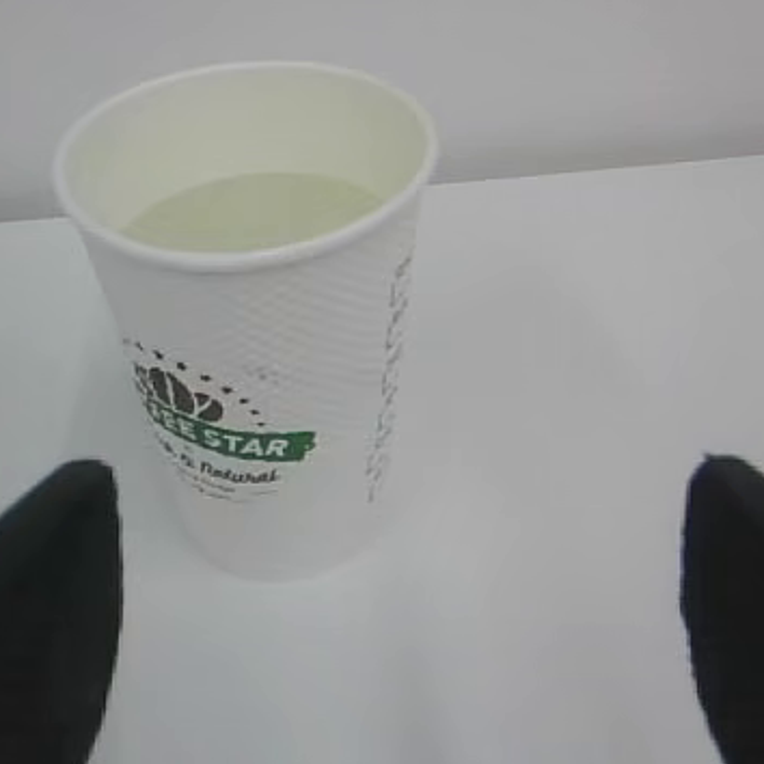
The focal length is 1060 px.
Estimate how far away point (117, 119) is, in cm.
25.2
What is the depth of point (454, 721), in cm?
24.5
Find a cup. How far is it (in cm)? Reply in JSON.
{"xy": [255, 339], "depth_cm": 21.5}
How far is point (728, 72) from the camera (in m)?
0.443
